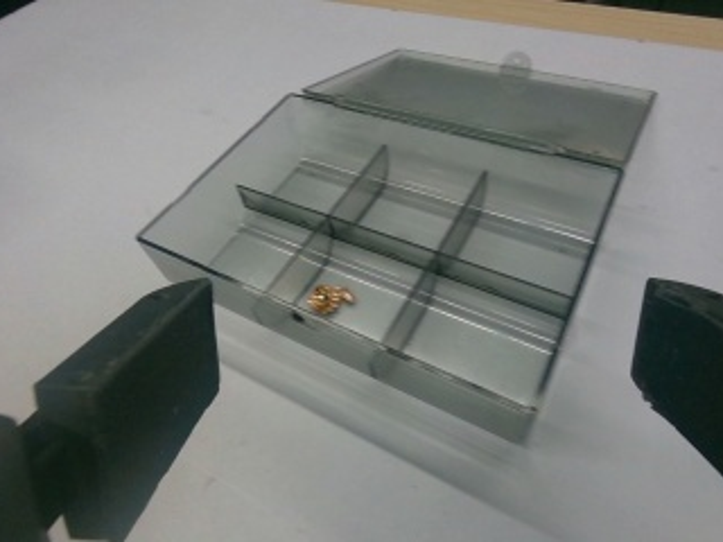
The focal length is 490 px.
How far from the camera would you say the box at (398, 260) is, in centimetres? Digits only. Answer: 24.1
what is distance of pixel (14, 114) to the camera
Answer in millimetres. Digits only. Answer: 400
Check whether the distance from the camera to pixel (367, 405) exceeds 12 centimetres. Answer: yes
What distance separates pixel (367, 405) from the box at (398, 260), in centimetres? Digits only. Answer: 7.2
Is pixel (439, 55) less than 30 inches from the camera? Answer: yes
